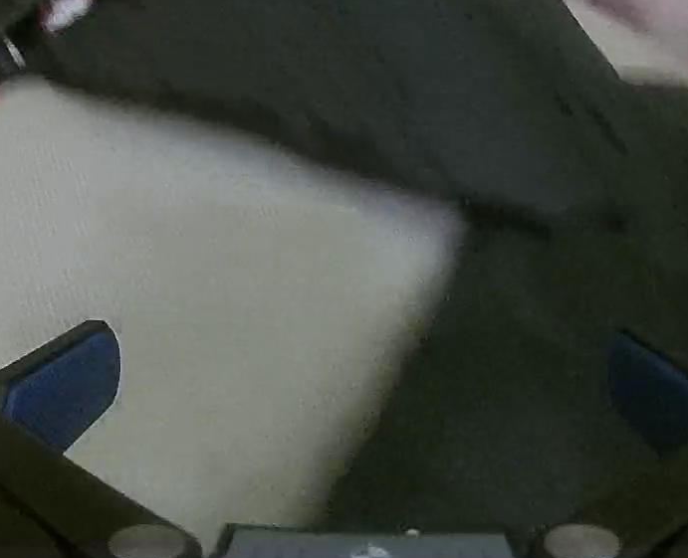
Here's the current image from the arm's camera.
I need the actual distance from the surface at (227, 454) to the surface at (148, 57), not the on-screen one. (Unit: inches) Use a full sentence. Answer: From the surface at (227, 454) to the surface at (148, 57) it is 6.7 inches.
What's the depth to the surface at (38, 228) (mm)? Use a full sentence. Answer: Along the camera's viewing axis, the surface at (38, 228) is 244 millimeters out.
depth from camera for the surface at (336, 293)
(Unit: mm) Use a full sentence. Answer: In camera coordinates, the surface at (336, 293) has a depth of 266 millimeters.
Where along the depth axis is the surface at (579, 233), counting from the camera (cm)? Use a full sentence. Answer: The range from the camera to the surface at (579, 233) is 31.5 centimeters.
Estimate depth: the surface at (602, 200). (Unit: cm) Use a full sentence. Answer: In camera coordinates, the surface at (602, 200) has a depth of 32.3 centimeters.
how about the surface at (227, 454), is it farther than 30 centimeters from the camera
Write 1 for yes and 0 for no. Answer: 0
